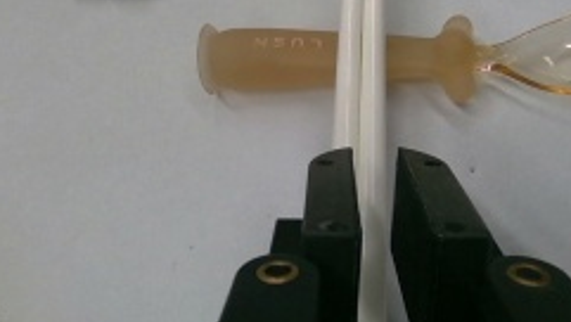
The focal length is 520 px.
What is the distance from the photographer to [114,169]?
157 mm

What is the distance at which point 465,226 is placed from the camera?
0.073 m

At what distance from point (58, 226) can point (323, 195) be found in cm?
9.8

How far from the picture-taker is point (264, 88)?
0.522 ft

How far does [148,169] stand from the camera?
0.154 meters

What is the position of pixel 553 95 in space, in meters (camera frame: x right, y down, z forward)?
(0.076, -0.018, 0.140)

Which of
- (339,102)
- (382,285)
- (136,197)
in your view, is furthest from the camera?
(136,197)

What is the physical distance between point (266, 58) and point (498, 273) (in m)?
0.096

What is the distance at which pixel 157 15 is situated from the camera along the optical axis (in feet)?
0.599

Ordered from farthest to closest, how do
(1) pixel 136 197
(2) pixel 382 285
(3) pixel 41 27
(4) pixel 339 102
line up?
(3) pixel 41 27 → (1) pixel 136 197 → (4) pixel 339 102 → (2) pixel 382 285

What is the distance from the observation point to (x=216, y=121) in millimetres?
157

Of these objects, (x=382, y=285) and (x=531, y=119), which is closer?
(x=382, y=285)

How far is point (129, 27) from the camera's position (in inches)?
7.19

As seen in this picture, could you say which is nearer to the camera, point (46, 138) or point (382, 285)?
point (382, 285)

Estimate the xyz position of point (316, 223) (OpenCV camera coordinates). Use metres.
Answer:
(0.005, 0.009, 0.077)

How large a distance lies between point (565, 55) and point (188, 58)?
0.116 m

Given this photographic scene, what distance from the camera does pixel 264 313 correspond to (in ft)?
0.205

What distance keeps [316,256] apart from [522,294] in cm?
2.8

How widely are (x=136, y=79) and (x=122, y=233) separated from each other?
0.174ft

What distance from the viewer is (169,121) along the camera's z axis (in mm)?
160

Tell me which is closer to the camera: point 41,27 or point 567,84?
point 567,84

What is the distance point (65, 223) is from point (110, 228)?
0.014m

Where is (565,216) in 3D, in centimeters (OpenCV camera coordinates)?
(7.0, 1.4, 12.4)
